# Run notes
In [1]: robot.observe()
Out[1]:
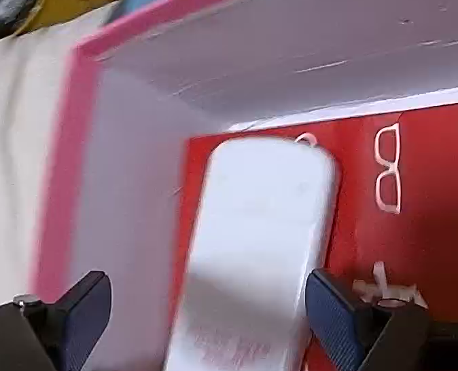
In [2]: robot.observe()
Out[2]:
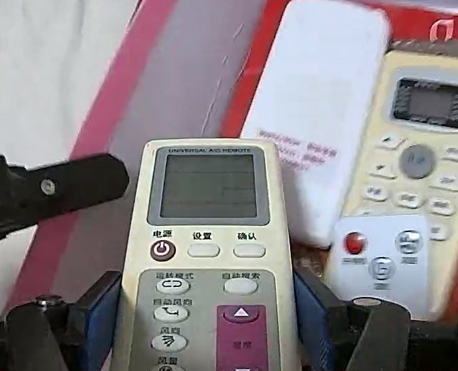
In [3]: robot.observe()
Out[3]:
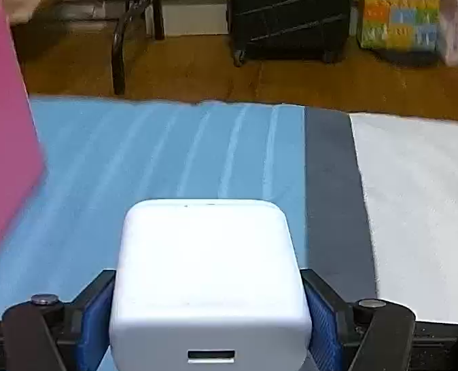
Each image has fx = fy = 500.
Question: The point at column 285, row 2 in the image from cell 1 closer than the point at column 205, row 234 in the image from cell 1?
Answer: yep

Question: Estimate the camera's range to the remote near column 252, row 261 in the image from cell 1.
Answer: around 20.1cm

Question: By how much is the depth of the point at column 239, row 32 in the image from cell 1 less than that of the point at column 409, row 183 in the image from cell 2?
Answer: 3.5cm

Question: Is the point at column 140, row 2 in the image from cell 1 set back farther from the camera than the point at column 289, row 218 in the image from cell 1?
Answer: yep

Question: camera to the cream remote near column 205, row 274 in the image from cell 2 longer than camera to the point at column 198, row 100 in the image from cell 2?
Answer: nope

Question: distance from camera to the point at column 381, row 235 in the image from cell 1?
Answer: around 18.7cm

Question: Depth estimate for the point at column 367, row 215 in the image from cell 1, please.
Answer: around 19.2cm

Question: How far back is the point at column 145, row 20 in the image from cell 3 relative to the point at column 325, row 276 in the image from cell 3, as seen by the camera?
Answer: around 136.1cm

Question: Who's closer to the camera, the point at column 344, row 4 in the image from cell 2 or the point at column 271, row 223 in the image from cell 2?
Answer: the point at column 271, row 223 in the image from cell 2

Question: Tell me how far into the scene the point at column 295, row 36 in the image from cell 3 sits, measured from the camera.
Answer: around 141.0cm

